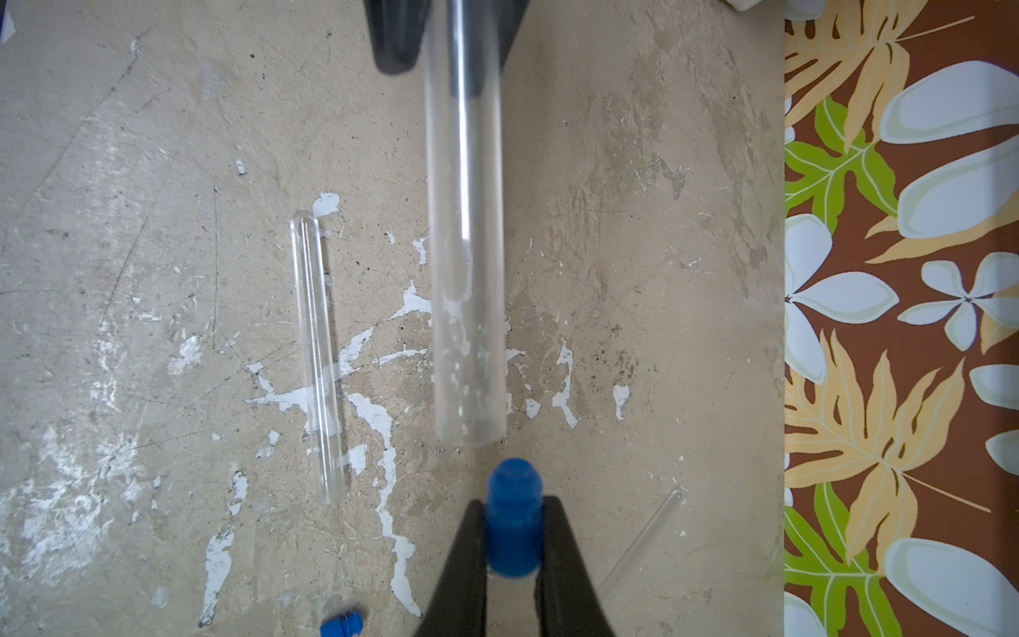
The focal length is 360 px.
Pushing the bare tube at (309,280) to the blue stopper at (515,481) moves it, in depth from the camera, closer
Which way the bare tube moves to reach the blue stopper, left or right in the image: right.
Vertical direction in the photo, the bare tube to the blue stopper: down.
